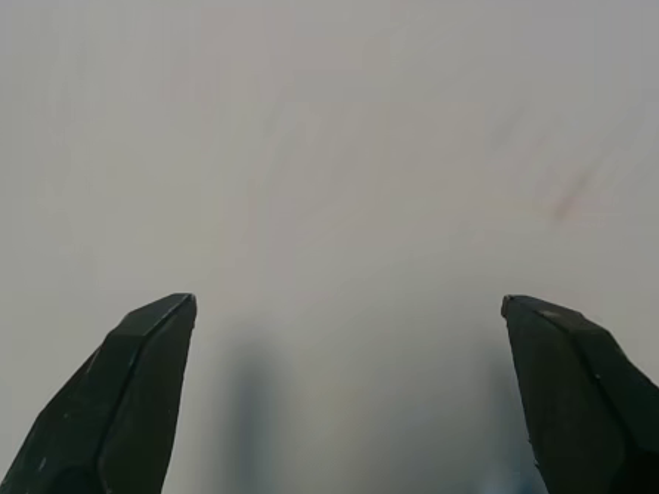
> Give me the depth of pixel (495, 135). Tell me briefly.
Pixel (495, 135) lies at roughly 18.1 cm from the camera.
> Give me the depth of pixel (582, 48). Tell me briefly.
Pixel (582, 48) lies at roughly 18.9 cm from the camera.
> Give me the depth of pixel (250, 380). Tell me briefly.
Pixel (250, 380) lies at roughly 16.1 cm from the camera.
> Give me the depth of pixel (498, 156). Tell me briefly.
Pixel (498, 156) lies at roughly 18.0 cm from the camera.
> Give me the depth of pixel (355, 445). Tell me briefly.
Pixel (355, 445) lies at roughly 16.3 cm from the camera.
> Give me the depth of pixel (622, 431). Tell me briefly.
Pixel (622, 431) lies at roughly 8.1 cm from the camera.
